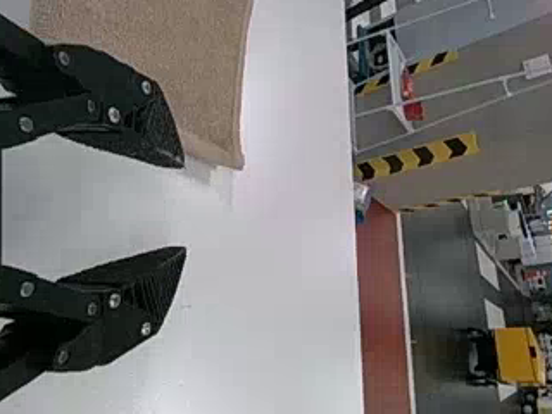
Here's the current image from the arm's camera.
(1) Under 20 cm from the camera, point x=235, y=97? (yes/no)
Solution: No
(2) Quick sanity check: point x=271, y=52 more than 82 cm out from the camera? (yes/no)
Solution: No
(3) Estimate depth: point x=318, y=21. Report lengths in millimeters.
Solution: Point x=318, y=21 sits about 563 mm away.
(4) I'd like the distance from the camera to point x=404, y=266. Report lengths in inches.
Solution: About 118.8 in from the camera.
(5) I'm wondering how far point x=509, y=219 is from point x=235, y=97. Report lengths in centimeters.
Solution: 800.2 cm or so.
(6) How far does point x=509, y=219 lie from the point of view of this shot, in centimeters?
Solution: About 687.6 cm.
